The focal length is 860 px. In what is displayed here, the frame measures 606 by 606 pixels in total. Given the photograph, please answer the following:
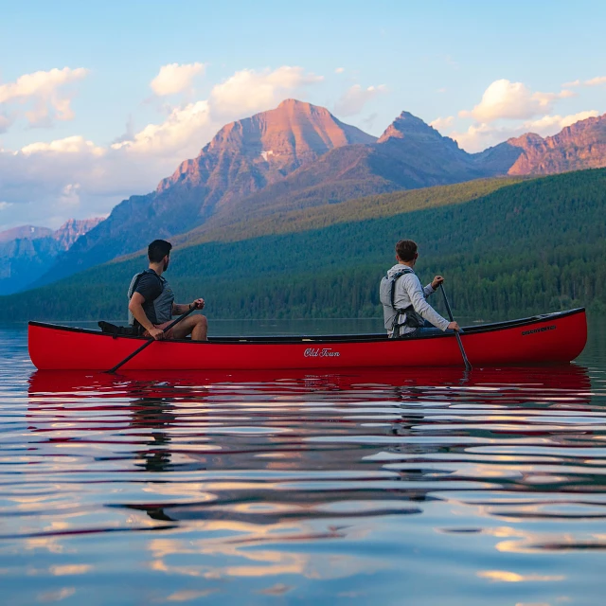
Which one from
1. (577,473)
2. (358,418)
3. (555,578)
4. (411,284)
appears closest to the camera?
(555,578)

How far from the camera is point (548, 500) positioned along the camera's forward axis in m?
5.57

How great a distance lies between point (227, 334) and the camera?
4291cm

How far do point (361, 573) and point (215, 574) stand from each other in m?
0.72

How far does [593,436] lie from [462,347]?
790 centimetres

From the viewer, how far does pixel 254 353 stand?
54.9 feet

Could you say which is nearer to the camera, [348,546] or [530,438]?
[348,546]

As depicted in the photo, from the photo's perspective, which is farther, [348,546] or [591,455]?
[591,455]

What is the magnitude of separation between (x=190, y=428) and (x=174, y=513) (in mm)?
3900

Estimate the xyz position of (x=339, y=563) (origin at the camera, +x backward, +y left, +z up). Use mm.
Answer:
(-4348, -185, -1323)

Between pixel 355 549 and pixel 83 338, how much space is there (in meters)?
13.6

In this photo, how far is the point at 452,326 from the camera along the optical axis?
15.8 m

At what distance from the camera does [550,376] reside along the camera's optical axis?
50.9 ft

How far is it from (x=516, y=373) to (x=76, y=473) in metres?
10.9

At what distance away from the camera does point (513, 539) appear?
4.72 meters

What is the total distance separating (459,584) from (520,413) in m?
6.47

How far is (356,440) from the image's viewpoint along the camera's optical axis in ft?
26.7

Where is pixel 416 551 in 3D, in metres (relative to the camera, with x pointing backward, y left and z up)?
(-4.52, -0.60, -1.31)

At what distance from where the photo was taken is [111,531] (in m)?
4.98

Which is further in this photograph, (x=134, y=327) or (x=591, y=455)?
(x=134, y=327)

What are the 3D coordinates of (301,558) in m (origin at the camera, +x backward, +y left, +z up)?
(-4.43, 0.01, -1.32)

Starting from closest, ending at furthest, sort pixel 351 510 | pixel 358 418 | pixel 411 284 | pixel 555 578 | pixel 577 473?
pixel 555 578 < pixel 351 510 < pixel 577 473 < pixel 358 418 < pixel 411 284

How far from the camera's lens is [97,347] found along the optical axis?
17.2 metres
